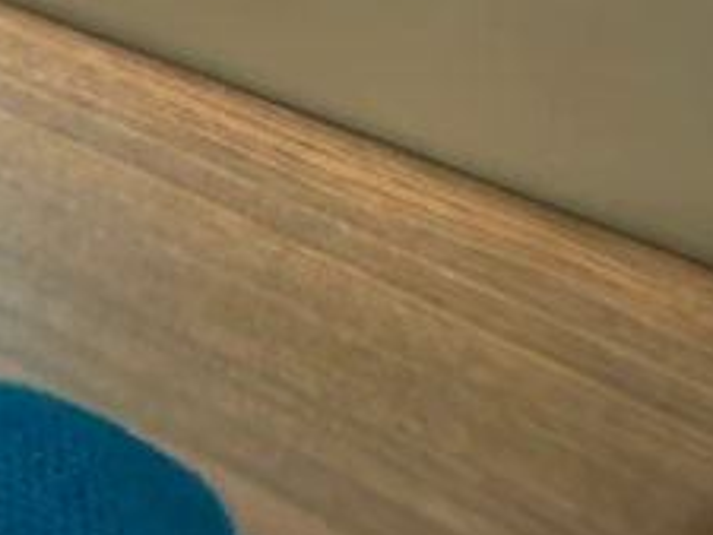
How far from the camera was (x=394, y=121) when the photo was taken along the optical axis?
0.28 meters

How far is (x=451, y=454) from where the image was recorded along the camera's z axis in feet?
0.86

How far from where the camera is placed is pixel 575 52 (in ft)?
0.74

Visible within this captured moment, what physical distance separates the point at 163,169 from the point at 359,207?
0.06 metres

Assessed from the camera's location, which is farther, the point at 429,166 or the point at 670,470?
the point at 429,166

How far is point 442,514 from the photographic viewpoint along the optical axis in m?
0.26

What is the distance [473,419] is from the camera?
26.5 centimetres

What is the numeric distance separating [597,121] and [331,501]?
109mm

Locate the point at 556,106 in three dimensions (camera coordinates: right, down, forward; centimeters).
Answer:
(4.5, -3.8, 24.5)

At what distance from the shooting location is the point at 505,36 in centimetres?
22.8

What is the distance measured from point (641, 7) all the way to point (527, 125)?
0.182 ft

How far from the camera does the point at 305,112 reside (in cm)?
29.4

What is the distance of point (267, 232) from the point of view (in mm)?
279

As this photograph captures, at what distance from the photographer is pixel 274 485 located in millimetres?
253

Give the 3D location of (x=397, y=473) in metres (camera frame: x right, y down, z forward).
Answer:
(0.009, 0.050, 0.258)

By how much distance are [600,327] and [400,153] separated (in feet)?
0.23

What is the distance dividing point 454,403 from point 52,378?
4.02 inches

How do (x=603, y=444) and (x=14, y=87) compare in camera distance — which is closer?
(x=603, y=444)

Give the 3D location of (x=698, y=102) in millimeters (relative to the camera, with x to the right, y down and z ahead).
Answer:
(71, -35, 225)

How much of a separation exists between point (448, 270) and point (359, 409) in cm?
4.6
